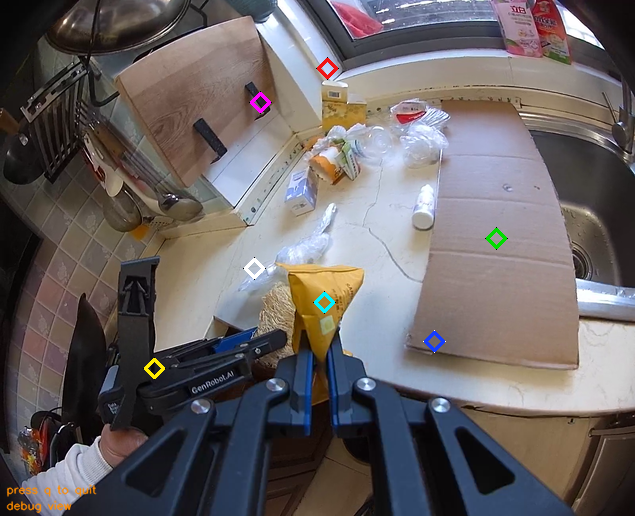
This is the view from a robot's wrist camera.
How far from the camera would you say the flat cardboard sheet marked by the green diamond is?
19.6 centimetres
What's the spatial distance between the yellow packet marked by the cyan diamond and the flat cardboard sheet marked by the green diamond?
20.2 centimetres
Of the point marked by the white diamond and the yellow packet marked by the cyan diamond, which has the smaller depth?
The yellow packet marked by the cyan diamond
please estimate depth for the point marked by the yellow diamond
13.4 centimetres
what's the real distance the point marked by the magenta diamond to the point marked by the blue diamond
48.7 centimetres
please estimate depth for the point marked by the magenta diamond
38.1 centimetres
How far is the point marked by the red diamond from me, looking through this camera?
45.4 centimetres
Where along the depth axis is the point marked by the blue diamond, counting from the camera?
18.3 centimetres
